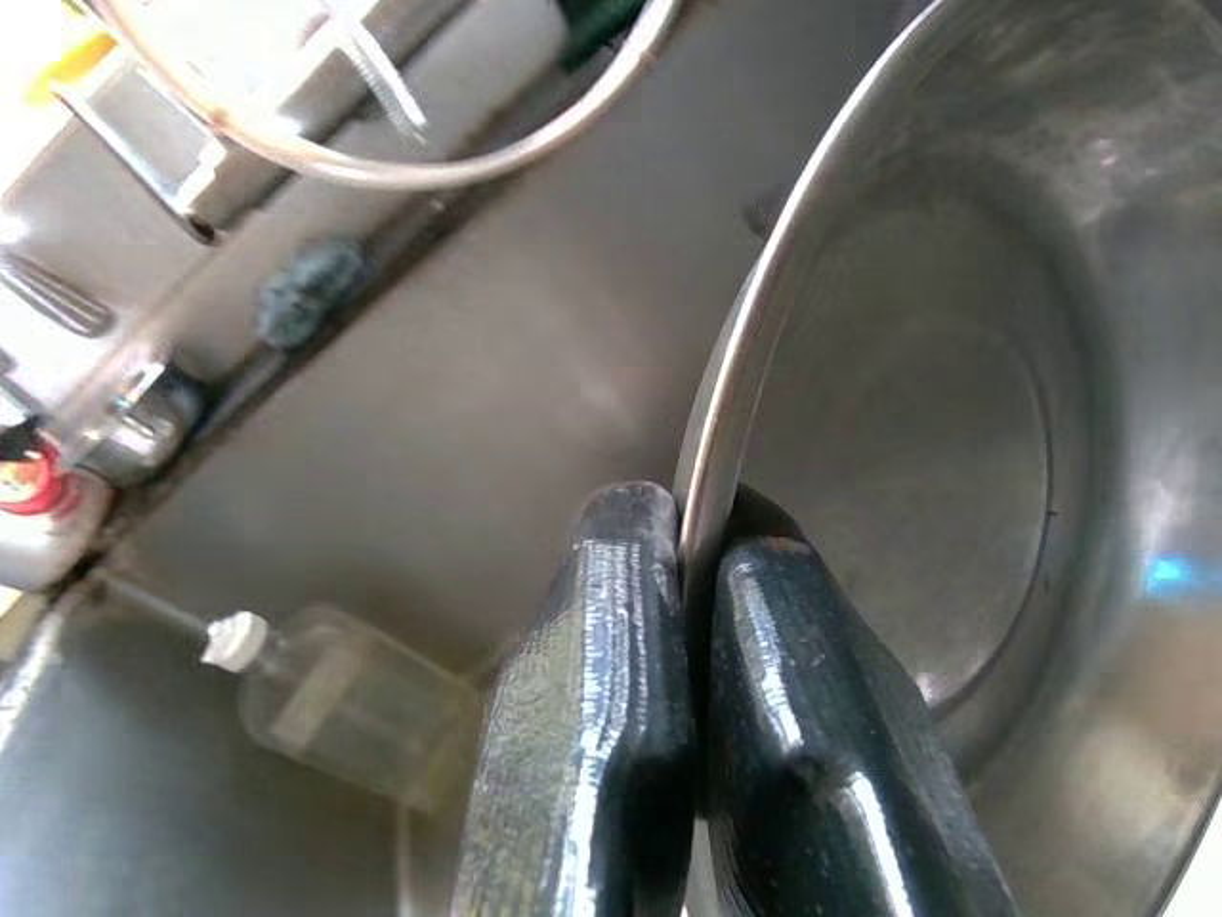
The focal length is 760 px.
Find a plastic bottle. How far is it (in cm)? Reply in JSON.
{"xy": [333, 696], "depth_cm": 40.5}
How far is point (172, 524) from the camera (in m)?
0.40
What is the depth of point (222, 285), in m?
0.39
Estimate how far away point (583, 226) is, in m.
0.36
